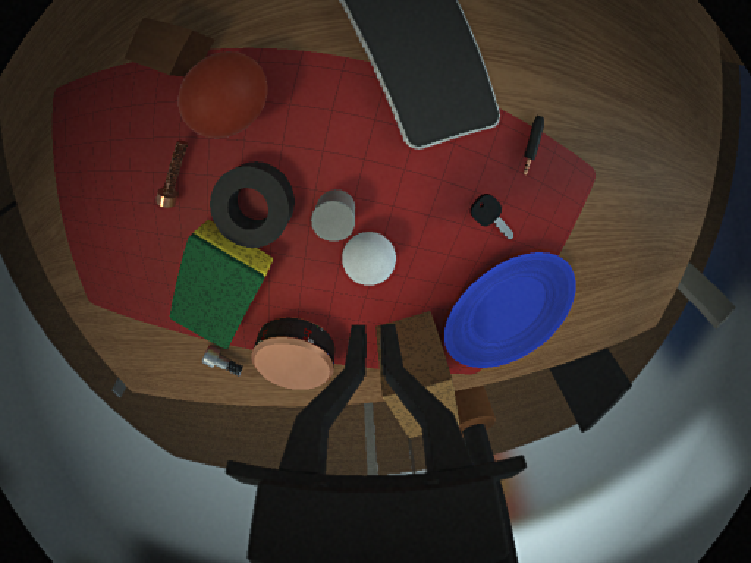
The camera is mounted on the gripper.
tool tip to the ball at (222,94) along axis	3.5cm
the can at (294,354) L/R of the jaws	left
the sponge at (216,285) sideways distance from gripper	left by 12.4cm
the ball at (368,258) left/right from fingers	left by 0.2cm
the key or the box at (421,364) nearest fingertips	the box
